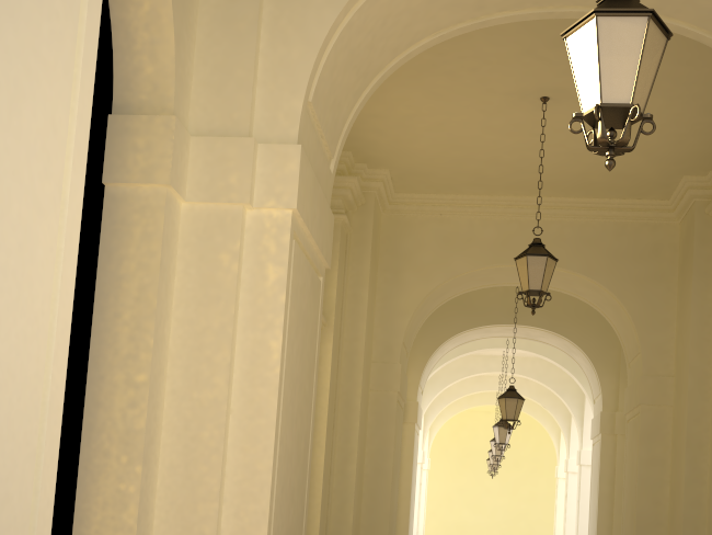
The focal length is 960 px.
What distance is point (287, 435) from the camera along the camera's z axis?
6.34 metres

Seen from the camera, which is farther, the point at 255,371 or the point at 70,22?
the point at 255,371

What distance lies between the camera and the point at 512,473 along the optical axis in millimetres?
39700

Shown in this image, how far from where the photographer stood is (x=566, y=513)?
1187 inches

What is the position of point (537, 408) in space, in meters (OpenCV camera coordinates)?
(6.68, 5.15, 34.97)

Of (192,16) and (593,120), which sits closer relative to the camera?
(593,120)

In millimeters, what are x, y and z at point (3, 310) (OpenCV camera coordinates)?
(-941, 117, 2581)

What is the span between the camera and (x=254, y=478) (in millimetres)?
5892

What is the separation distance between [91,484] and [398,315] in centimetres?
944

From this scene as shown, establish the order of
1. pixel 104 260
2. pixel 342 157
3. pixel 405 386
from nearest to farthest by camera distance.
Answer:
pixel 104 260 < pixel 342 157 < pixel 405 386

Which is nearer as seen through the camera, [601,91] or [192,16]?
[601,91]

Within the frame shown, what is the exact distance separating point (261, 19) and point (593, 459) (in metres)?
14.8

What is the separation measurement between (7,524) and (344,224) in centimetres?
1106

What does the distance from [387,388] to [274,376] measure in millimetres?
8542

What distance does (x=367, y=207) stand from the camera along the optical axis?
560 inches

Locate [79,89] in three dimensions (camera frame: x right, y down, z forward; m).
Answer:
(-0.85, -0.54, 3.08)

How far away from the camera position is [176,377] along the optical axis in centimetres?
602

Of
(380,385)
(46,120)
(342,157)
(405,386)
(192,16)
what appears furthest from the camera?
(405,386)

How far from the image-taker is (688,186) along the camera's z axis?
536 inches

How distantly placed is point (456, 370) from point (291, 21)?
22.1 metres

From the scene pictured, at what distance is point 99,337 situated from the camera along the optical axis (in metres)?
5.84

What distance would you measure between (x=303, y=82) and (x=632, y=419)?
33.3 feet

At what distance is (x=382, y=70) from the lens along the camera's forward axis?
7909 millimetres
